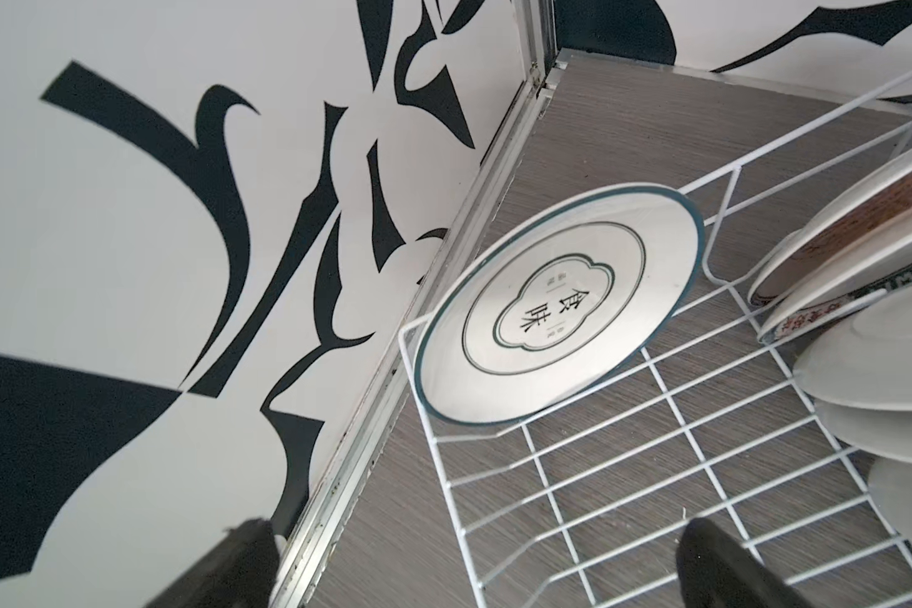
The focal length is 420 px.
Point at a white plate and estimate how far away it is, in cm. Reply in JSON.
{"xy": [575, 288], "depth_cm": 26.1}
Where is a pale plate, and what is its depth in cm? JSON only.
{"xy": [853, 210], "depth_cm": 20.3}
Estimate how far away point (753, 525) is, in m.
0.29
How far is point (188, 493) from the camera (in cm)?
30.4
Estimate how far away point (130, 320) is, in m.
0.23
